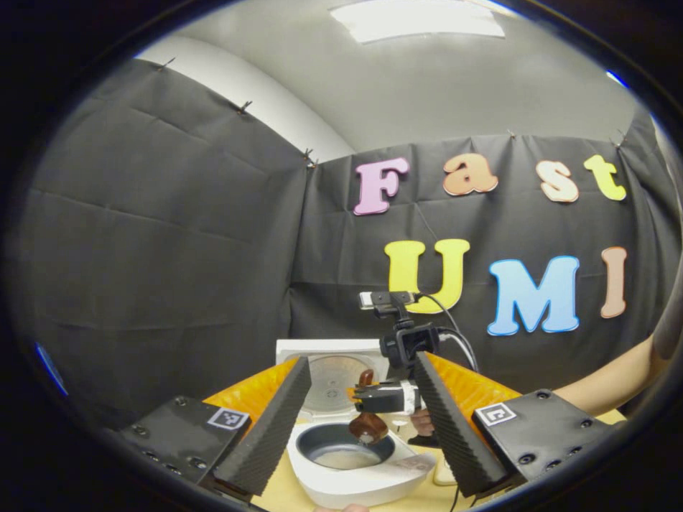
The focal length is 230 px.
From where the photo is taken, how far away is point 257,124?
1.05 meters

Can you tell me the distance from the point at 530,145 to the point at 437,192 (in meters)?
0.59

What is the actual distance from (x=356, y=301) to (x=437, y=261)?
15.63 inches

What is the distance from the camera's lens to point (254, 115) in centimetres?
111.5

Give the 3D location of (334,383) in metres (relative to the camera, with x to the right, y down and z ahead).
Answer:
(-0.022, 0.339, 0.461)

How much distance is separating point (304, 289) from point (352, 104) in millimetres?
2170

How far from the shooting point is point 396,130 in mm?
2227

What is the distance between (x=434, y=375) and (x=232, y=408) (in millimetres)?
112

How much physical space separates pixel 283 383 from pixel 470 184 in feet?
3.46

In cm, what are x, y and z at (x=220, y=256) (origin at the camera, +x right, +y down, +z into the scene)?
(-49.3, 0.2, 84.0)

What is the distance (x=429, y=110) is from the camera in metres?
1.78

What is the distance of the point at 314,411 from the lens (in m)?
0.47

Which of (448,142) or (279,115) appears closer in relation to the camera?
(448,142)

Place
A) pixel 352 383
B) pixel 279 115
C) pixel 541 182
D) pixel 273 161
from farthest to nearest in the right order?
pixel 279 115
pixel 273 161
pixel 541 182
pixel 352 383

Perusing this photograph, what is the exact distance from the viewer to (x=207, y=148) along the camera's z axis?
79.0cm

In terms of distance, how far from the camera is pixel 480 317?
2.336 feet

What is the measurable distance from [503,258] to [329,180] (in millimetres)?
1024

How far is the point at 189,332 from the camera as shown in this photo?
0.68 metres

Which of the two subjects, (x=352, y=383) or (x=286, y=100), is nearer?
(x=352, y=383)

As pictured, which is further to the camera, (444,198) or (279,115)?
(279,115)

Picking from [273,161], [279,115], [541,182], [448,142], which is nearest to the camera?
[541,182]

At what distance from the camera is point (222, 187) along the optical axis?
871 millimetres

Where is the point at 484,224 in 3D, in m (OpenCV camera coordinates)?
(0.570, -0.147, 0.785)
